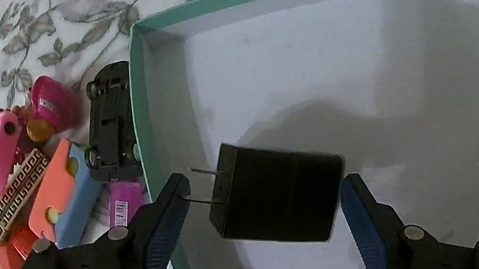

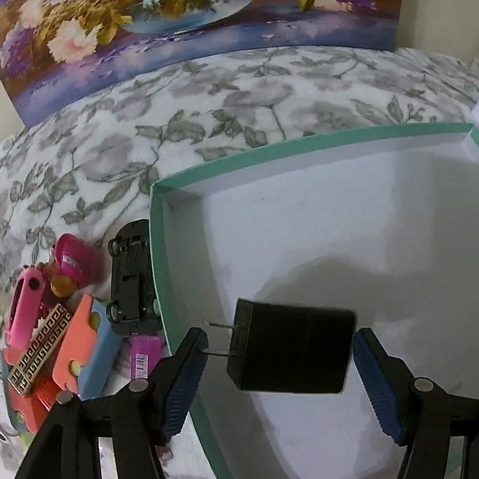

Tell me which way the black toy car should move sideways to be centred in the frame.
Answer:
right
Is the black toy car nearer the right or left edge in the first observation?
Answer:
left
